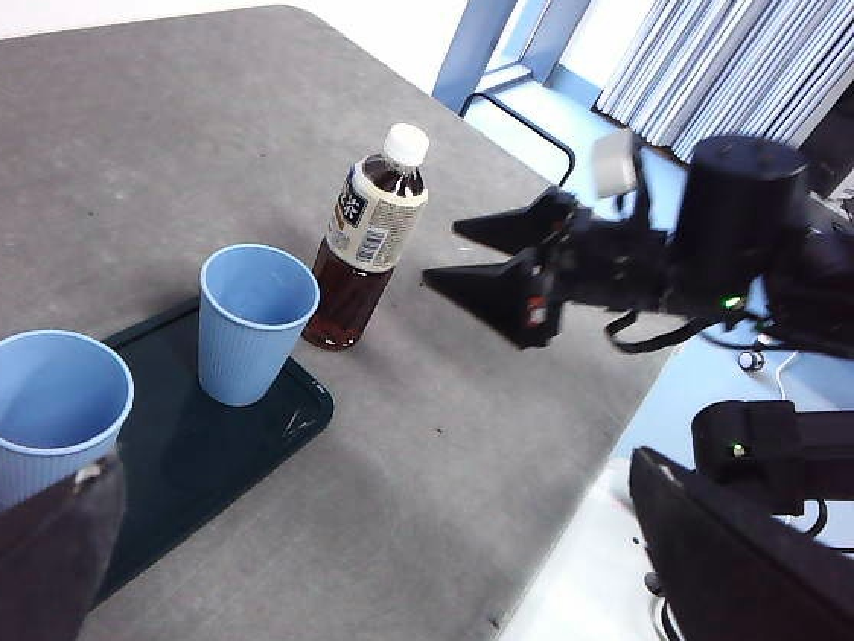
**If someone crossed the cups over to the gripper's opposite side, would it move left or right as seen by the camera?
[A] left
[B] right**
B

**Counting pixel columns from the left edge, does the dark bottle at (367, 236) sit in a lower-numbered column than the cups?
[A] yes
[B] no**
B

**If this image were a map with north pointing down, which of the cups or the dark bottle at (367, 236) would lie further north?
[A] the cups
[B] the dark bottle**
A

